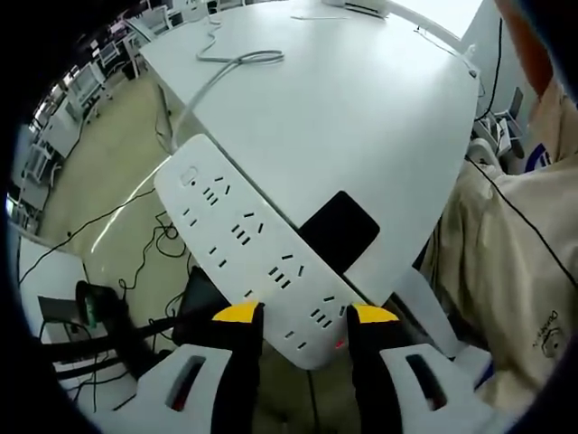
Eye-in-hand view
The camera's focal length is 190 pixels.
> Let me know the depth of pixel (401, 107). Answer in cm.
About 21.4 centimetres
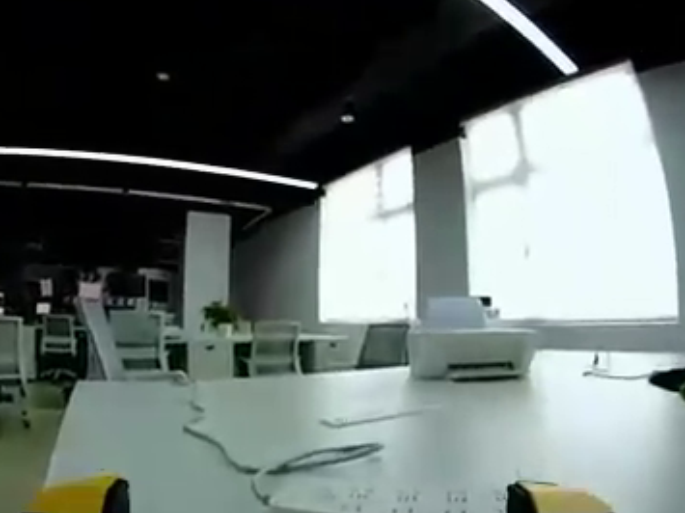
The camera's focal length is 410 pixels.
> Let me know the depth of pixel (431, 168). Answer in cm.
About 383.7 centimetres
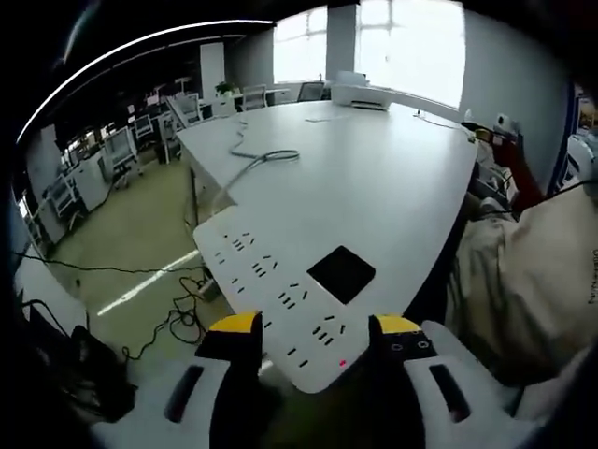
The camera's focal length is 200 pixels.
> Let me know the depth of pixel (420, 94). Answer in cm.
About 204.8 centimetres
